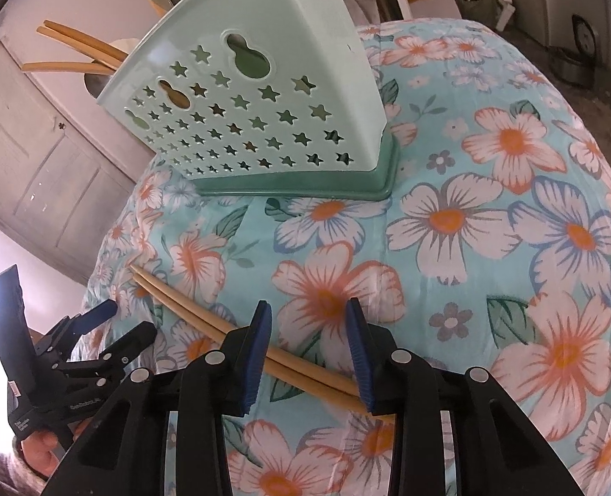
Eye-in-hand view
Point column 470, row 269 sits 10.0 cm from the camera.
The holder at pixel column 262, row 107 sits 11.3 cm from the camera.
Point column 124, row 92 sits 11.9 cm from the camera.
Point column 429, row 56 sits 17.1 cm from the camera.
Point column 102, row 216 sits 139.6 cm from the camera.
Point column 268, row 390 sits 11.4 cm from the camera.
